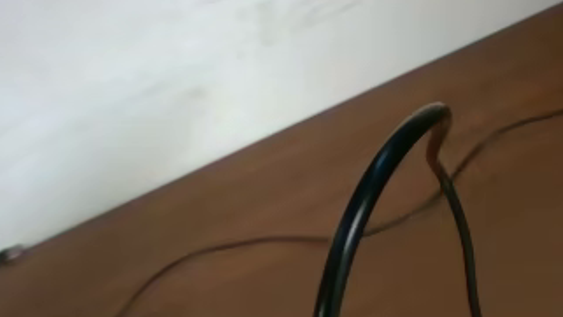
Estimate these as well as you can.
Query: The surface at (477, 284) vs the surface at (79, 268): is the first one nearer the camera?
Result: yes
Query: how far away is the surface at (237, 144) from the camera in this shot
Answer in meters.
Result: 0.641 meters
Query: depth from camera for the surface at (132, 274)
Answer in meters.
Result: 0.609 meters
